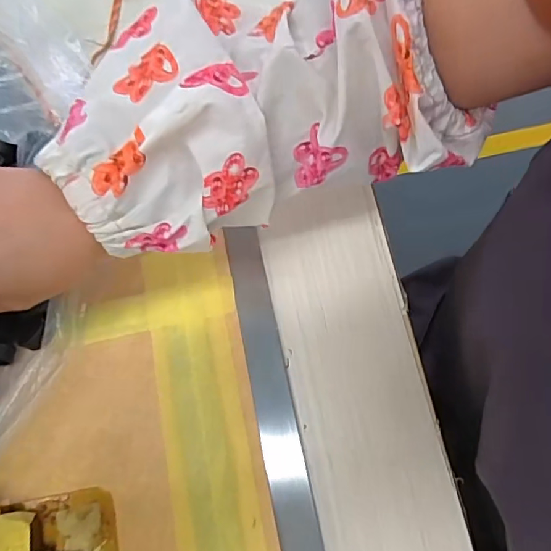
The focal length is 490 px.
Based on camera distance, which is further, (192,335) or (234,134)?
(192,335)

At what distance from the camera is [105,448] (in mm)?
276

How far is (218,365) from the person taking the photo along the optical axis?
0.943 feet

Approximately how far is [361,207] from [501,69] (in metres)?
0.111

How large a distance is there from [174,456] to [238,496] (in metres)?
0.041

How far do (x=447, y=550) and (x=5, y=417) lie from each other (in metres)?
0.250

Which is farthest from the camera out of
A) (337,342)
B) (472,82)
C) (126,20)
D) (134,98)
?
(126,20)

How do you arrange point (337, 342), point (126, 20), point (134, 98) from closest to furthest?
point (134, 98)
point (337, 342)
point (126, 20)

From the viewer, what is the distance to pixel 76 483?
0.272 meters

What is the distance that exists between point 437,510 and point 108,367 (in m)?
0.205

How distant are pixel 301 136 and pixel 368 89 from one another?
38 millimetres

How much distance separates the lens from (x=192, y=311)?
300 millimetres

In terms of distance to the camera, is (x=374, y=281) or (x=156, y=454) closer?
(x=156, y=454)

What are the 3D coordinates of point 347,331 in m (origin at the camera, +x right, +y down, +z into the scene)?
(0.044, 0.035, 0.294)

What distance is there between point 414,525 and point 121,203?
8.75 inches

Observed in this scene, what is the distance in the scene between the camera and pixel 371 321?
29.4 cm

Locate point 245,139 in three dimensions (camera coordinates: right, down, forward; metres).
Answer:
(-0.013, -0.059, 0.223)

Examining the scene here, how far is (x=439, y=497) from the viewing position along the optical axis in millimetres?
255

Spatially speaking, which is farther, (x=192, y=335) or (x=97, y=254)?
(x=192, y=335)

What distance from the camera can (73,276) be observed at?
0.243m

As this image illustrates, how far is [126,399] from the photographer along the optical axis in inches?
11.19

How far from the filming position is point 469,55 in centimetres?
24.0

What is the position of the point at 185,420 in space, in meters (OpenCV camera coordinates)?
(-0.050, 0.083, 0.274)
